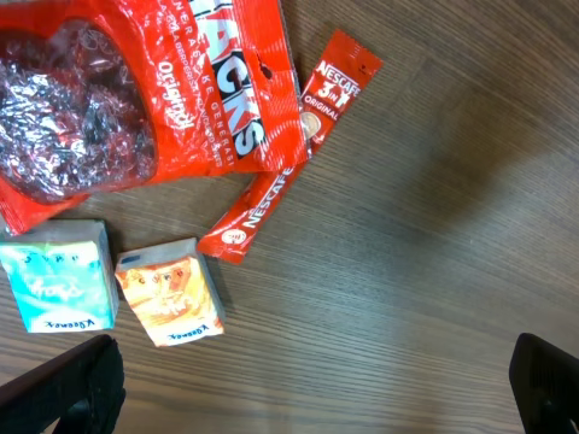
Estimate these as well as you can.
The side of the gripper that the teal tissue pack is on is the left.
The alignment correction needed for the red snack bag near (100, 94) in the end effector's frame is 9.1cm to the left and 4.6cm up.
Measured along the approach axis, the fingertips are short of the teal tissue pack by 11.4cm.
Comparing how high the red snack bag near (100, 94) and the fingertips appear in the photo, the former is higher.
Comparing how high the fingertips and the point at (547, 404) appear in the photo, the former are higher.
